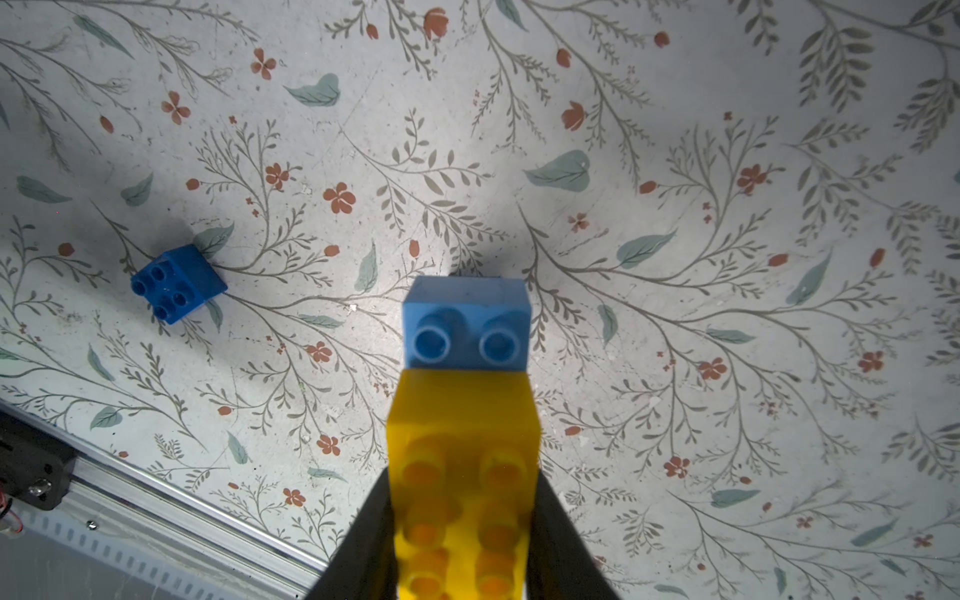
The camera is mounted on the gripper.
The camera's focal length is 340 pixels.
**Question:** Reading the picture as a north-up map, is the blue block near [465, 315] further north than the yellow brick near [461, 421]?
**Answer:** yes

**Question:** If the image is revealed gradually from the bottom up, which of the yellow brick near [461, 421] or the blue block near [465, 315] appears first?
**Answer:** the yellow brick

